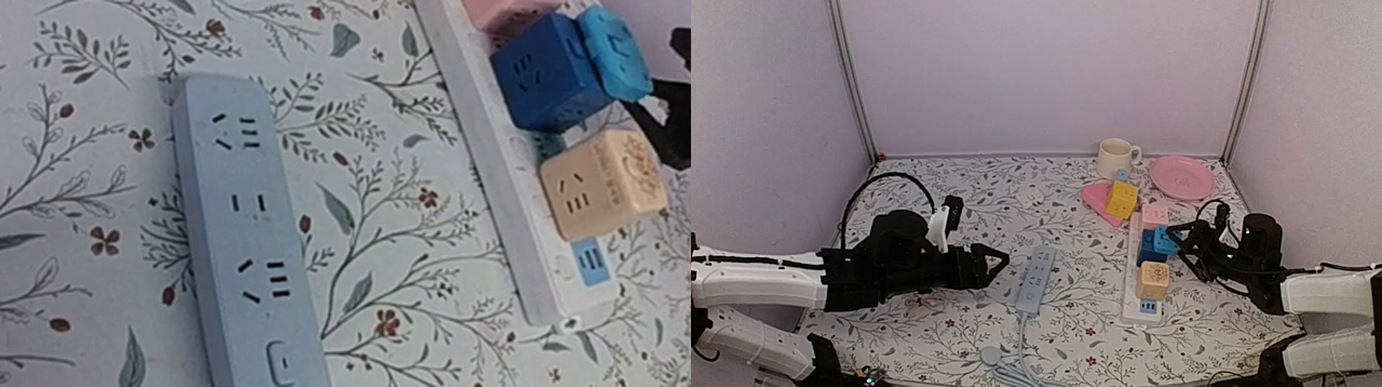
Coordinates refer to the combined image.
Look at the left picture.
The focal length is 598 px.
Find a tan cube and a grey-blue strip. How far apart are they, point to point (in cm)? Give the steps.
Tan cube: at (603, 184), depth: about 33.8 cm
Grey-blue strip: at (242, 260), depth: about 24.1 cm
Difference across the image: about 19.8 cm
Depth difference = 33.8 - 24.1 = 9.7 cm
Straight-line distance = sqrt(difference across the image^2 + depth difference^2) = sqrt(19.8^2 + 9.7^2) = 22.0 cm
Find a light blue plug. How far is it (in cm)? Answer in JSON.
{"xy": [616, 47], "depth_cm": 37.1}
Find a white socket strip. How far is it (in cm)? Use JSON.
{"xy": [485, 126], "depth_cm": 38.6}
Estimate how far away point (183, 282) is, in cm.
25.1
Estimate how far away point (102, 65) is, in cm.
27.6
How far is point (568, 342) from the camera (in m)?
0.37
